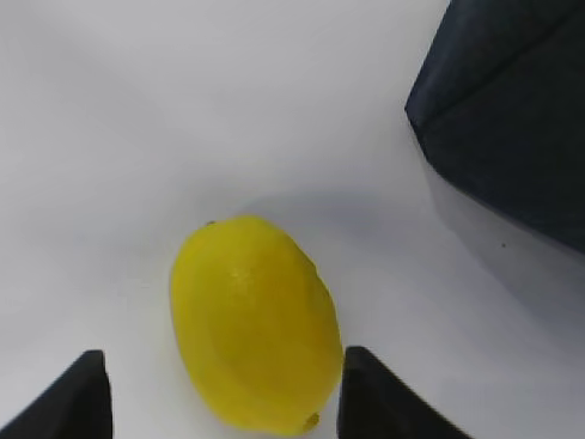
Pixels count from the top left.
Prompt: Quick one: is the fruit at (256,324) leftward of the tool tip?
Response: no

